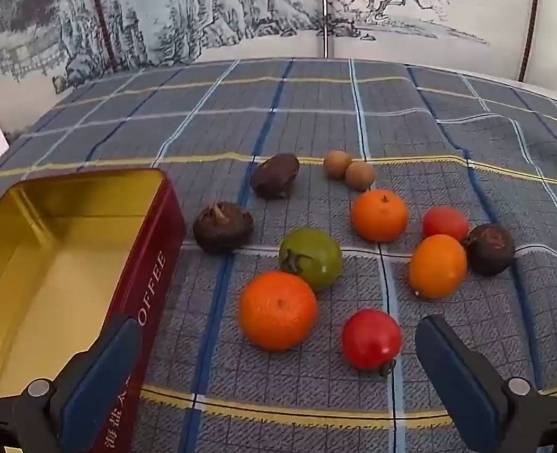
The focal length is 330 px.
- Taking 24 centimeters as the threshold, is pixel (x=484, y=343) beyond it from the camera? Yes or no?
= no
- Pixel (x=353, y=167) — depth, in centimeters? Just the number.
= 25.4
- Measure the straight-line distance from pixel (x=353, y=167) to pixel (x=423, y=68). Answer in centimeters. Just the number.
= 39.6
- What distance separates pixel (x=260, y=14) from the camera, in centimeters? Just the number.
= 58.5
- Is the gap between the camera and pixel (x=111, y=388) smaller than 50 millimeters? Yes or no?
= no
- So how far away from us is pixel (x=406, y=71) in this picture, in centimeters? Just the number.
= 48.3
